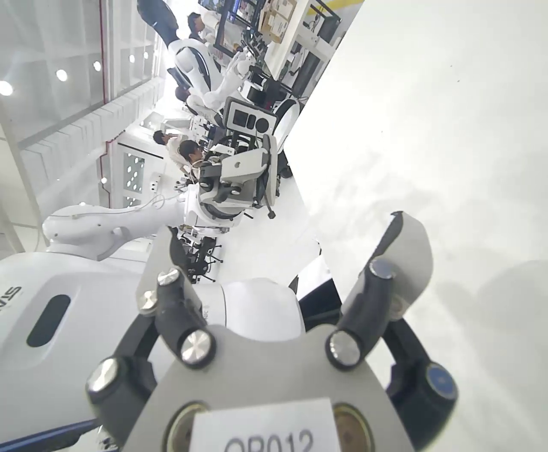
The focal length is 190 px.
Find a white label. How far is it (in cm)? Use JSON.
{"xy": [293, 426], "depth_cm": 4.3}
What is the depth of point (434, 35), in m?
0.241
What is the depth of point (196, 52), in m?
1.227
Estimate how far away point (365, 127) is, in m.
0.318
